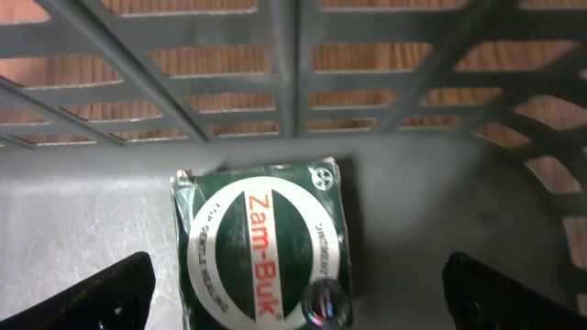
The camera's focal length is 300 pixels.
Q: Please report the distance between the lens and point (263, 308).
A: I'd say 10.1 centimeters.
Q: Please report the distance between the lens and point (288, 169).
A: I'd say 10.7 centimeters.
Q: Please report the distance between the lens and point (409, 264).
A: I'd say 12.9 centimeters.
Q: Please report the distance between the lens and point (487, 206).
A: I'd say 13.0 centimeters.
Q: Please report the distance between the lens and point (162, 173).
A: I'd say 13.3 centimeters.
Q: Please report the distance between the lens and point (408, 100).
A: I'd say 9.4 centimeters.
